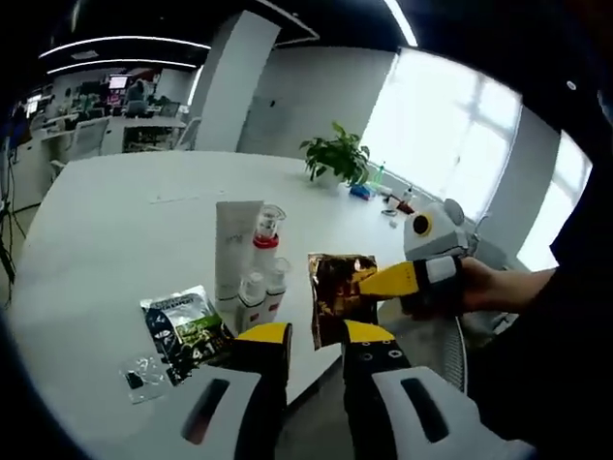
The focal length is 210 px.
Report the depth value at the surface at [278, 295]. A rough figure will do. around 26 centimeters
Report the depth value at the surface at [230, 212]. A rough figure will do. around 21 centimeters
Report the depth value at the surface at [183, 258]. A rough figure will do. around 35 centimeters
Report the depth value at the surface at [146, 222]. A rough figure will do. around 38 centimeters
